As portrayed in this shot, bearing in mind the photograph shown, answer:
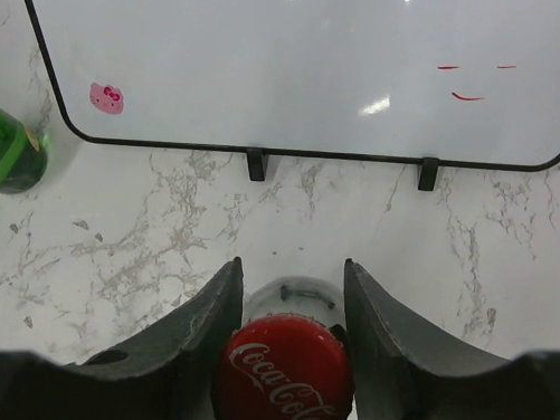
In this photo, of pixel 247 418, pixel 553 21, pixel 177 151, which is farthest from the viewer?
pixel 177 151

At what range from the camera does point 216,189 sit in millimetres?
392

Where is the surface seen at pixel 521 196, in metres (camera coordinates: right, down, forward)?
(0.209, -0.012, 0.367)

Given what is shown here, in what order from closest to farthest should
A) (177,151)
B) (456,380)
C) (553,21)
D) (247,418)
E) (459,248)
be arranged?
(456,380)
(247,418)
(553,21)
(459,248)
(177,151)

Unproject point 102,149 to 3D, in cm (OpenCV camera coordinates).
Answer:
(-16.4, -5.6, 41.1)

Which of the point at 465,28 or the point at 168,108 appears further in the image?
the point at 168,108

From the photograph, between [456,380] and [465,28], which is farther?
[465,28]

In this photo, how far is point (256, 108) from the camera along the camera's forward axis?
1.150 ft

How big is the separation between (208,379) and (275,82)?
284 mm

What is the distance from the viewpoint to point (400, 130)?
342 mm

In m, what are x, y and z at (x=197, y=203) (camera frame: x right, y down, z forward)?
(-0.073, -0.005, 0.390)

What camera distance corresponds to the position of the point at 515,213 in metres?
0.364

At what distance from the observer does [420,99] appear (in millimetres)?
326

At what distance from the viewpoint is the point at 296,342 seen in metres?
0.086

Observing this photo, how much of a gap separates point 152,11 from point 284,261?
0.711 feet

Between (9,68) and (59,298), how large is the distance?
0.238 meters

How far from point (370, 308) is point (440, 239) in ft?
0.948

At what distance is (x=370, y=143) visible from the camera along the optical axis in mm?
353

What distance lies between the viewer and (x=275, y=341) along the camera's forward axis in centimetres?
8.7

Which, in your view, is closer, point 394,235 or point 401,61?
point 401,61

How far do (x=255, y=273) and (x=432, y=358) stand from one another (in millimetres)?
306

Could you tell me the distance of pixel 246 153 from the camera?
37.7 centimetres

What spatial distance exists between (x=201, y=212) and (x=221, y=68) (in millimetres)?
124
